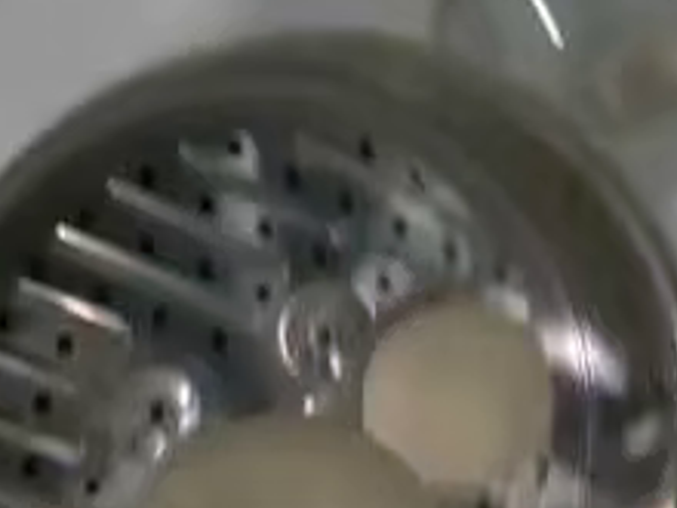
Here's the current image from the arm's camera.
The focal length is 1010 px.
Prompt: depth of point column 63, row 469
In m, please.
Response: 0.362 m

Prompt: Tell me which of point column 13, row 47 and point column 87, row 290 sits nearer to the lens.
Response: point column 87, row 290

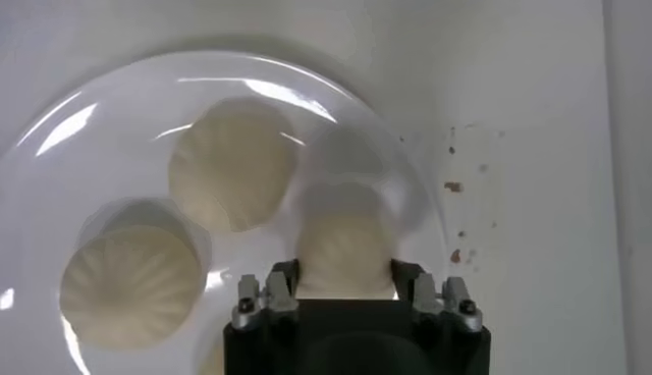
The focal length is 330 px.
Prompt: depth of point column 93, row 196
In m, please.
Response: 0.225 m

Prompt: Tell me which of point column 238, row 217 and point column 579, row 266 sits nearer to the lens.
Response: point column 238, row 217

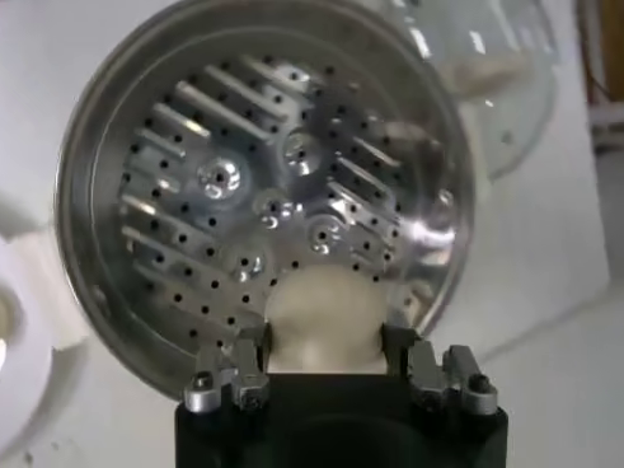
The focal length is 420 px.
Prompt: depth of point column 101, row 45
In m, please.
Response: 0.416 m

